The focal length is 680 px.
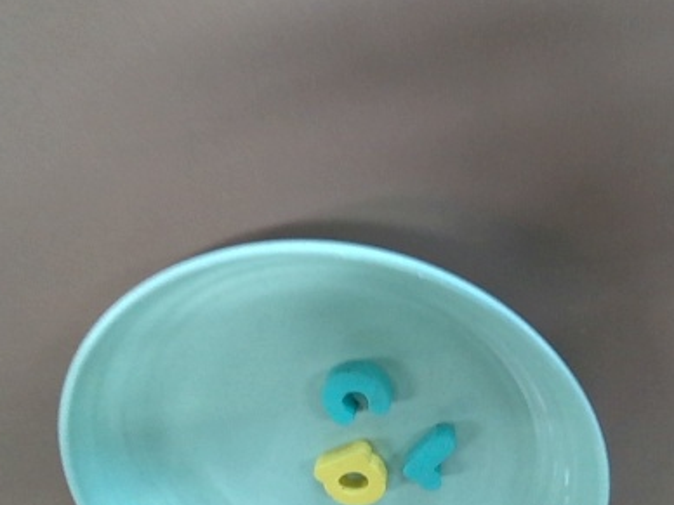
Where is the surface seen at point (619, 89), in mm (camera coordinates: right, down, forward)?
(82, -47, 190)

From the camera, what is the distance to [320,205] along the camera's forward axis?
0.221m

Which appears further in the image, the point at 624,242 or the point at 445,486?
the point at 445,486

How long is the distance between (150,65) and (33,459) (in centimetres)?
17.9

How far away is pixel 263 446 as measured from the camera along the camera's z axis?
0.859 ft

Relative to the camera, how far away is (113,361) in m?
0.244

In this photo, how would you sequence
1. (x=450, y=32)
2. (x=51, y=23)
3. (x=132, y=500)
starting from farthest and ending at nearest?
(x=132, y=500) > (x=51, y=23) > (x=450, y=32)

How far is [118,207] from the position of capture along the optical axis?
0.768 feet

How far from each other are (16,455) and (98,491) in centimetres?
5.3

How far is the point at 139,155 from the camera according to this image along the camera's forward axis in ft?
0.738

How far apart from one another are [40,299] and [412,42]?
0.537 feet

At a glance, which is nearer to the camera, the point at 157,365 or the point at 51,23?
the point at 51,23

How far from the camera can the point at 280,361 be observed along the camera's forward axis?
244 millimetres

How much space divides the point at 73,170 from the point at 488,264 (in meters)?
0.141

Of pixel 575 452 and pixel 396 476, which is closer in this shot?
pixel 575 452

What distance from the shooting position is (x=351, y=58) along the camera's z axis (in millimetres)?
200

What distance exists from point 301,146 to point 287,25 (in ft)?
0.118

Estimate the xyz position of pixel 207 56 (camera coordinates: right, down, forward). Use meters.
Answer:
(-0.038, -0.059, 0.208)

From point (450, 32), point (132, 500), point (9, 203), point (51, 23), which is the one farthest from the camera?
point (132, 500)

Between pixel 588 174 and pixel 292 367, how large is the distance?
0.397 ft

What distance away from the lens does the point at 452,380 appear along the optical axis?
233 millimetres

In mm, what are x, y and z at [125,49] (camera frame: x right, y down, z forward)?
(-63, -61, 212)

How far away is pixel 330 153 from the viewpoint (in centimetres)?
21.3
